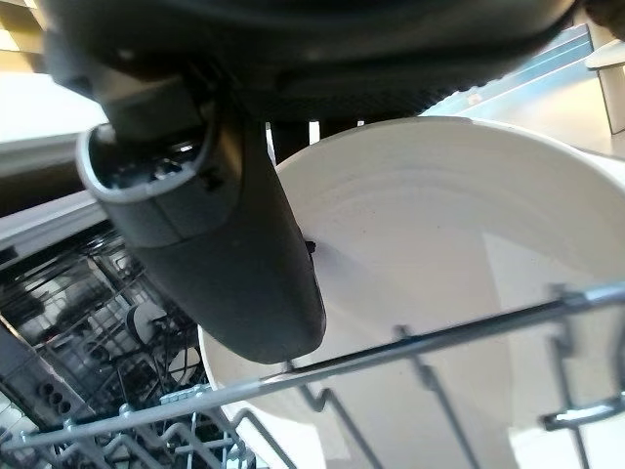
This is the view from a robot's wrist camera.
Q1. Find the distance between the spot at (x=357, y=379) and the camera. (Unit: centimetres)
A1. Estimated at 13.8 centimetres.

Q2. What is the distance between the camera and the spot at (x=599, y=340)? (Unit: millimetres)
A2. Approximately 105 millimetres.

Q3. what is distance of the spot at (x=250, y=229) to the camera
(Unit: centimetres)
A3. I'd estimate 5.7 centimetres.

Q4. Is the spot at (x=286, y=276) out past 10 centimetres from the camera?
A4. Nope

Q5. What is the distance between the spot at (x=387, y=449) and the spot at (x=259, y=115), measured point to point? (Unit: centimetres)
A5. About 15.3 centimetres.

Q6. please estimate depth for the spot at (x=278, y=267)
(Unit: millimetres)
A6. Depth: 65 millimetres.

